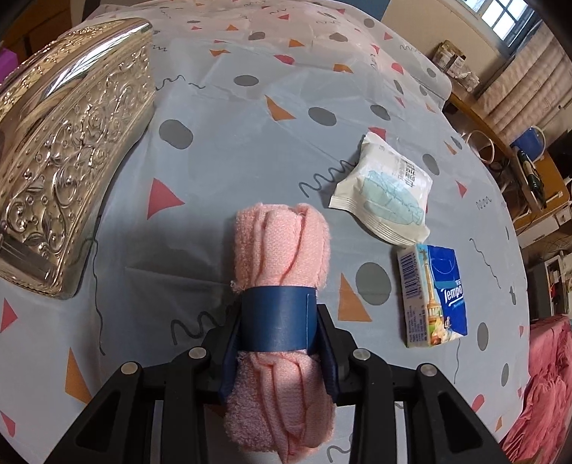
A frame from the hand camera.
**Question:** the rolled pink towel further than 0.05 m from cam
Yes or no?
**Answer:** yes

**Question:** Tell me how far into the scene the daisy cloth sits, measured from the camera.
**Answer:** I can't see the daisy cloth here.

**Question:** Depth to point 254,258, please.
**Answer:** 0.105 m

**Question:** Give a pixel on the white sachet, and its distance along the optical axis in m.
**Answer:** 385,193, 0.152 m

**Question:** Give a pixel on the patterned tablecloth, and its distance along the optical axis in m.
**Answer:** 227,144, 0.168 m

